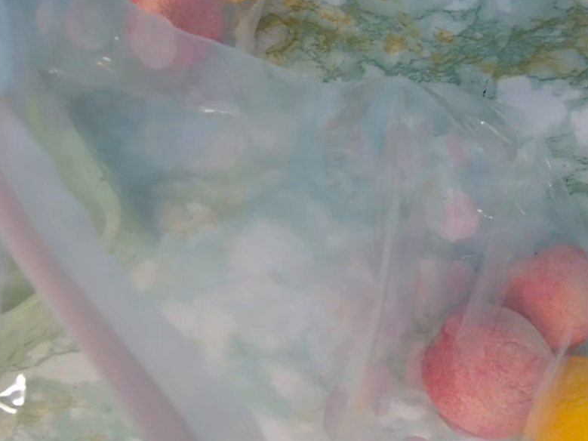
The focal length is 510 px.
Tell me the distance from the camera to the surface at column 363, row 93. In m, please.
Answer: about 0.356 m
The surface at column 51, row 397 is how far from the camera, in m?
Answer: about 0.351 m
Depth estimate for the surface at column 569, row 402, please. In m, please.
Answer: about 0.263 m
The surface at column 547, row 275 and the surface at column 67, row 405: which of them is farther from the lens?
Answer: the surface at column 67, row 405
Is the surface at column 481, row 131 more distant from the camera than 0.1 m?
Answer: yep
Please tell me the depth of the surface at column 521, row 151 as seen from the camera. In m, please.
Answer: about 0.344 m
